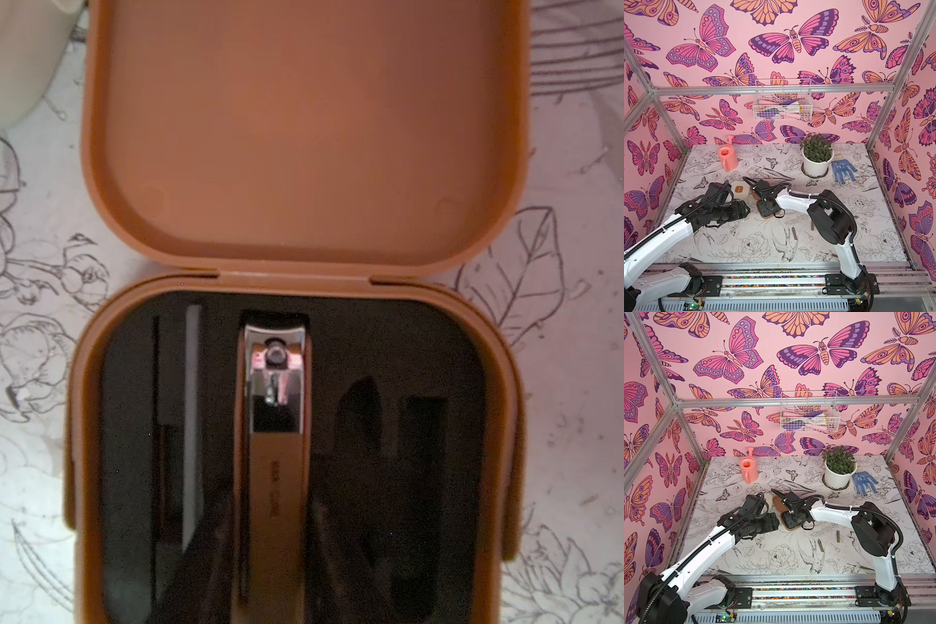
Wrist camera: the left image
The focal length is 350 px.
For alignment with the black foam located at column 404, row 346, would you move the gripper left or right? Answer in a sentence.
It's right for the black foam located at column 404, row 346.
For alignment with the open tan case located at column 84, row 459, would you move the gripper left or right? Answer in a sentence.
It's left for the open tan case located at column 84, row 459.
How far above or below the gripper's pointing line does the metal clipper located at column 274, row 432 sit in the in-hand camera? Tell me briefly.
Approximately 2.6 cm up.
